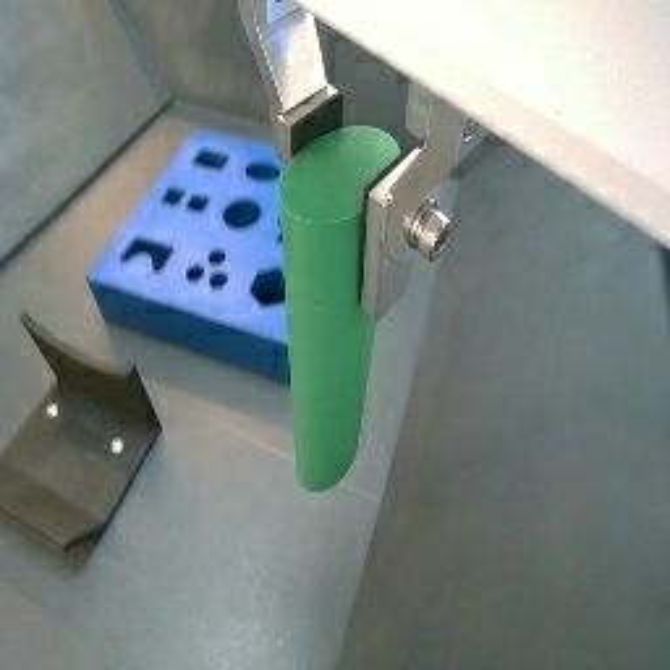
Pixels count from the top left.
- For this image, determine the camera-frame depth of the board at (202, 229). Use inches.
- 17.7 inches
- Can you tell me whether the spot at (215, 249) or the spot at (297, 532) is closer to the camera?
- the spot at (297, 532)
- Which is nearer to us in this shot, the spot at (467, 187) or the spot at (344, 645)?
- the spot at (344, 645)
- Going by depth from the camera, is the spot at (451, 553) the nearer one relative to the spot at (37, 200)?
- yes
